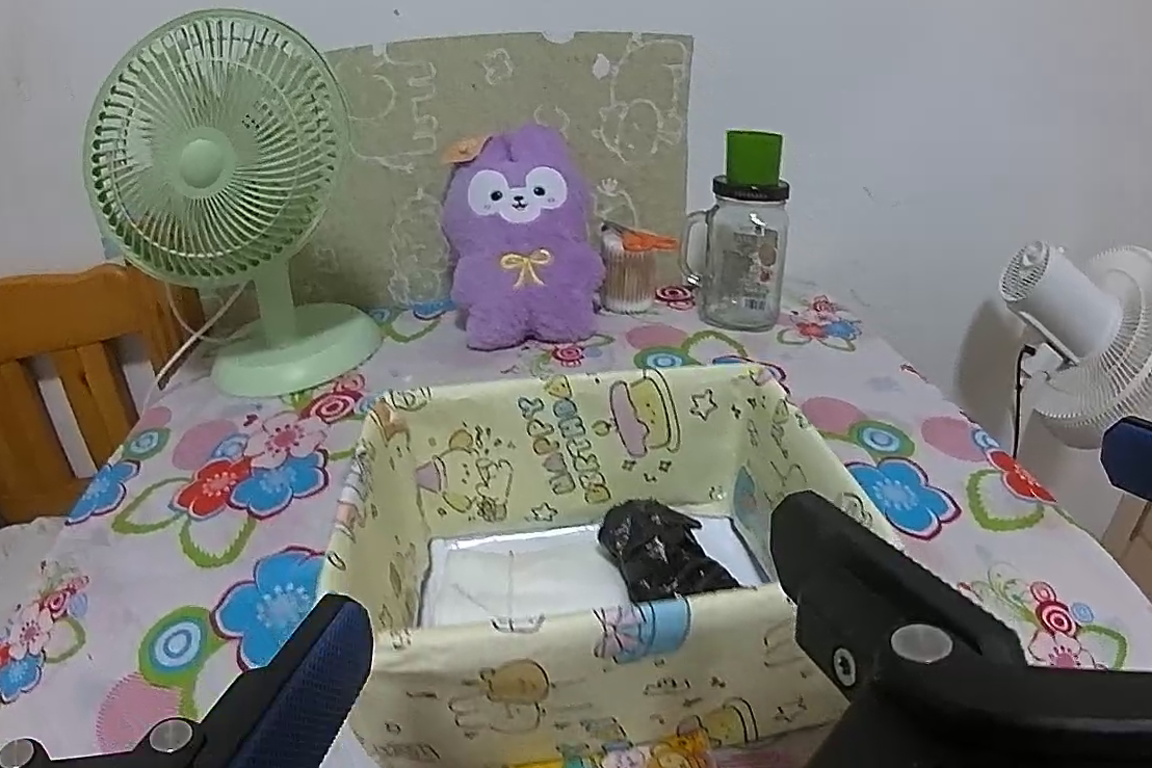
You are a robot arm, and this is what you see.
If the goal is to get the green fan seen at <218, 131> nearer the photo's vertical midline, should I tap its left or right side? left
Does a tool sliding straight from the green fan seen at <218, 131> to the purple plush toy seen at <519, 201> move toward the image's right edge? yes
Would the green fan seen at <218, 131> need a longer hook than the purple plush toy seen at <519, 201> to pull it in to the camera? no
